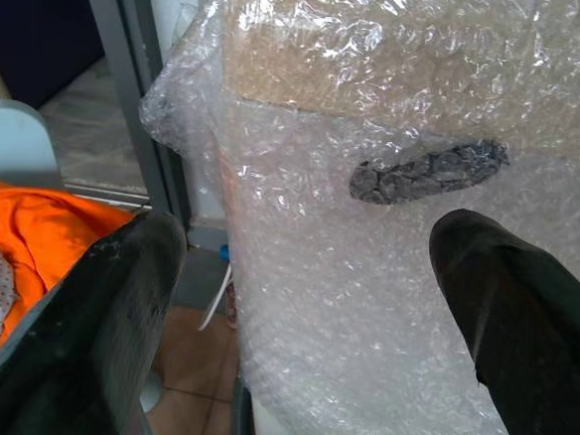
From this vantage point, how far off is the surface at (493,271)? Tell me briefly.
Close to 8 centimeters.

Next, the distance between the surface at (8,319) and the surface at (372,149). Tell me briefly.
Around 34 centimeters, point to point.

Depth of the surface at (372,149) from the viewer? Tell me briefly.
About 15 centimeters.

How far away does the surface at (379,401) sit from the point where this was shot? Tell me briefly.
23 centimeters, roughly.

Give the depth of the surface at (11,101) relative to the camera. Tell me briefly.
40 centimeters, roughly.

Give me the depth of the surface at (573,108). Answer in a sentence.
I'd estimate 12 centimeters.

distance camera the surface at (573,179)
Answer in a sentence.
I'd say 13 centimeters.

